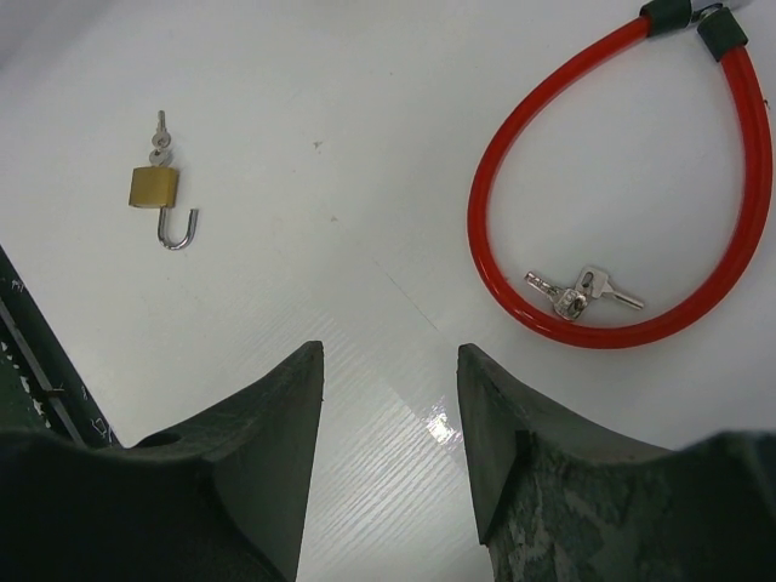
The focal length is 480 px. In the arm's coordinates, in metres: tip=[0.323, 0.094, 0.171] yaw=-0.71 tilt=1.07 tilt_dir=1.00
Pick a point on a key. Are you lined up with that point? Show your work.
Key: at (594, 284)
Where the gripper would land if it went straight down: (454, 368)
Gap right in the image: about 0.087 m
Gap up in the image: about 0.050 m
Image right, in the arm's axes = (cos(yaw), sin(yaw)) = (cos(-0.71), sin(-0.71)) = (0.758, -0.652)
Image up, in the arm's axes = (-sin(yaw), cos(yaw)) = (0.652, 0.758)
Move = gap right * image right + gap up * image up = 0.087 * (0.758, -0.652) + 0.050 * (0.652, 0.758) = (0.099, -0.019) m
New position = tip + move = (0.323, 0.094) + (0.099, -0.019) = (0.422, 0.075) m
Length of the move = sqrt(0.099^2 + (-0.019)^2) = 0.101 m
Lined up (within 0.02 m)? 0.101 >= 0.02, so no
